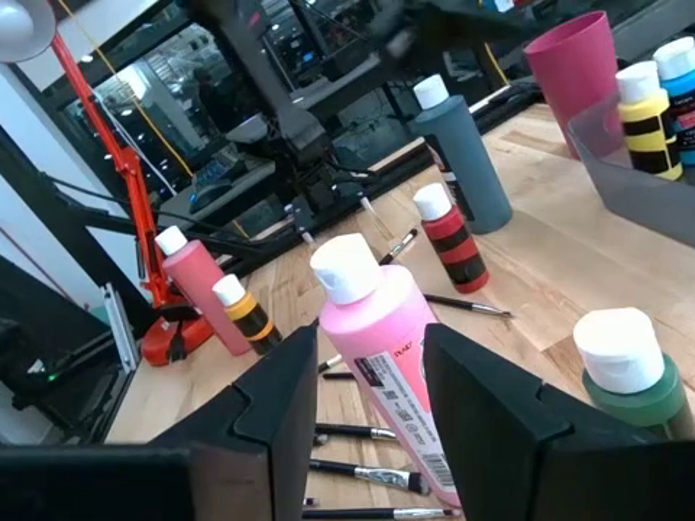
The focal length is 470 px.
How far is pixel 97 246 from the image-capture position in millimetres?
714

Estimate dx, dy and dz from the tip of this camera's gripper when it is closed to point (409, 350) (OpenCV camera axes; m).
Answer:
(0.020, 0.021, 0.099)

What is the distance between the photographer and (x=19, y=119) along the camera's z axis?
296.1cm

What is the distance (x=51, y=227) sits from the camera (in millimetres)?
678

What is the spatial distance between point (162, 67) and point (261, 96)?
11.535 feet

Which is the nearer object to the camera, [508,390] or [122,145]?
[508,390]

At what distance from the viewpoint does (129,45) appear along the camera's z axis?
3.572 meters

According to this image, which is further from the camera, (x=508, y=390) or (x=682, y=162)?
(x=682, y=162)

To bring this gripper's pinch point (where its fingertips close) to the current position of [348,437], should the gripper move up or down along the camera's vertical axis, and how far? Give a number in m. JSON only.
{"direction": "down", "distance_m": 0.114}

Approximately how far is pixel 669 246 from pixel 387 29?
273 mm

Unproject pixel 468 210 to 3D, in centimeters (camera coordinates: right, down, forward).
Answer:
(12.5, -5.2, 49.3)

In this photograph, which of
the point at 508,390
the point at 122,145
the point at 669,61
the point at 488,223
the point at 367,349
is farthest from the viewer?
the point at 122,145

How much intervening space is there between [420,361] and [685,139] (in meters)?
0.346

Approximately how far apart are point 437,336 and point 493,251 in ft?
1.267

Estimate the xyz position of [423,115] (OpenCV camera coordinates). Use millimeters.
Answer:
(73, -141, 457)

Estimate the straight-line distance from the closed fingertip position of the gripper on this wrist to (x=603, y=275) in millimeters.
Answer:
308

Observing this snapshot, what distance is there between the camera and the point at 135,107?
364.2 cm

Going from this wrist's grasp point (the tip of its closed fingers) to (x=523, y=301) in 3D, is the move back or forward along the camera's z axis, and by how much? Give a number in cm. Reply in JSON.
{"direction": "forward", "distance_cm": 26.8}

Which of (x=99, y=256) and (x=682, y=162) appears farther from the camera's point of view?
(x=99, y=256)

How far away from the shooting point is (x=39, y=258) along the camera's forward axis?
125.61 inches

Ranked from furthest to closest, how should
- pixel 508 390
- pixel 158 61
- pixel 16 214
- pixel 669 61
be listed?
pixel 158 61
pixel 16 214
pixel 669 61
pixel 508 390

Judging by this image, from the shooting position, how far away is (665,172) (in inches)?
16.27

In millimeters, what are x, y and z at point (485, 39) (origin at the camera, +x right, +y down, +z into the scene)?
(107, -171, 364)

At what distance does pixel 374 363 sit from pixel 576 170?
0.408m

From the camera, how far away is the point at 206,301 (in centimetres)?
52.4

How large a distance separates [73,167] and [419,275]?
339.6 cm

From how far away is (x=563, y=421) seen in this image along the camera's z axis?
0.062m
